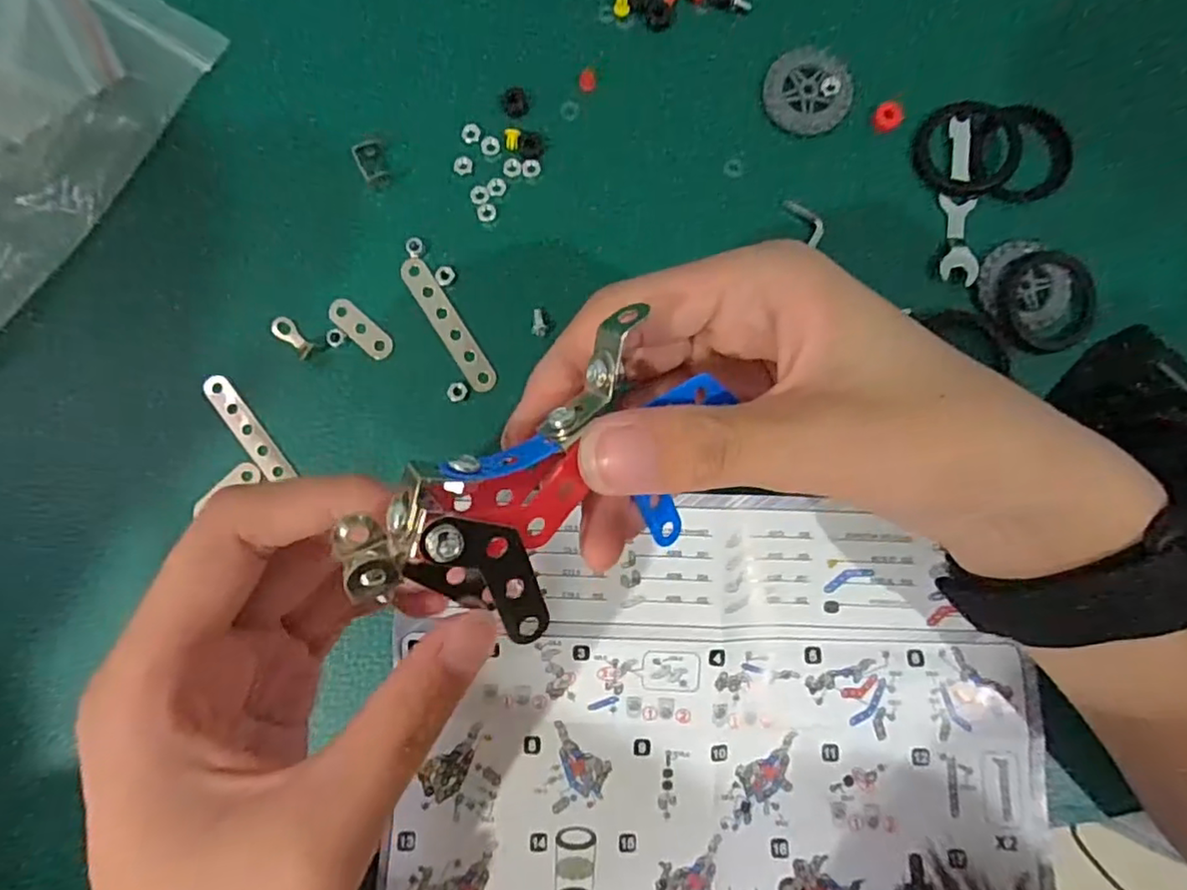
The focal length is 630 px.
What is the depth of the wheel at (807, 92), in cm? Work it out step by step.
Opposite edges: (761, 92), (854, 92)
Actual span ≈ 3.6 cm
Span in pixels = 854 − 761 = 93 px
Depth = focal length × actual span / span in pixels = 630 × 3.6 / 93 = 24.4 cm
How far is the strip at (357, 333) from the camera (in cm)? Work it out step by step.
Opposite edges: (330, 303), (390, 355)
Actual span ≈ 3.0 cm
Span in pixels = √((390 − 330)² + (355 − 303)²) = 79 px
Depth = focal length × actual span / span in pixels = 630 × 3.0 / 79 = 23.9 cm
